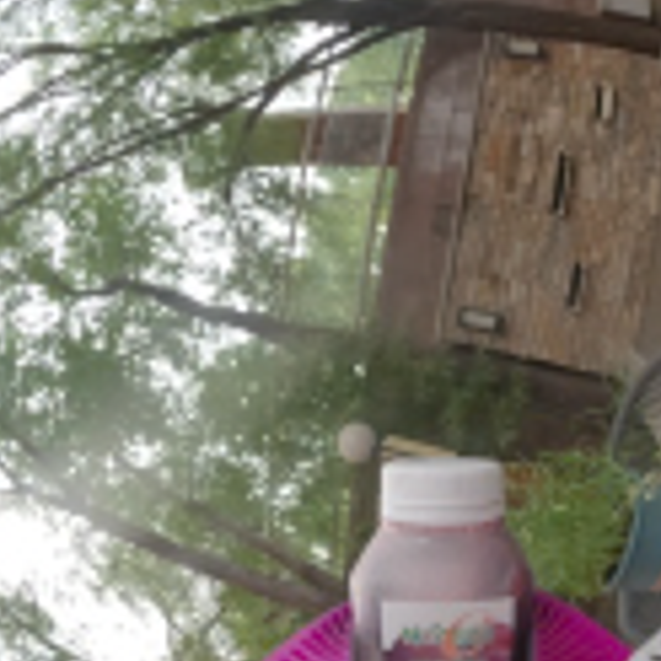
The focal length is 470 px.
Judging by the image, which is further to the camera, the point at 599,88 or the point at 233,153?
the point at 233,153

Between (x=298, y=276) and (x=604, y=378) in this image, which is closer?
(x=604, y=378)

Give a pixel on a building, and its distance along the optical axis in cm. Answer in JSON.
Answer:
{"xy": [534, 163], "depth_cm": 302.2}

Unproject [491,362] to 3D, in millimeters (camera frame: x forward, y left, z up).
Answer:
(3071, -1092, -206)

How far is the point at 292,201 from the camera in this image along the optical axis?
13.013ft

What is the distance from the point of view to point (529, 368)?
3.00m

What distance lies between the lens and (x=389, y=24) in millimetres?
3313

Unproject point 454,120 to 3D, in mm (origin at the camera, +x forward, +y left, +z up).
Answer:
(3284, -848, 1650)

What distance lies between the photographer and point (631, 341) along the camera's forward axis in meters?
2.77

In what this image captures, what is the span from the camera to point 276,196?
4.03 m

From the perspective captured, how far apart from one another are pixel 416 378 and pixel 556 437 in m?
1.02

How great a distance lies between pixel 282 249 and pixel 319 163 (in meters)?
0.80

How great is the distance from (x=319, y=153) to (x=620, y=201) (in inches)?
95.16

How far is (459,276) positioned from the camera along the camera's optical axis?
10.986ft

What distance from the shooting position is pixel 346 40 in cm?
347.3

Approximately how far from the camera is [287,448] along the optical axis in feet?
10.86

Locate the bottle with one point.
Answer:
[443, 642]

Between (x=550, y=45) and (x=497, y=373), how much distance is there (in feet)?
8.63
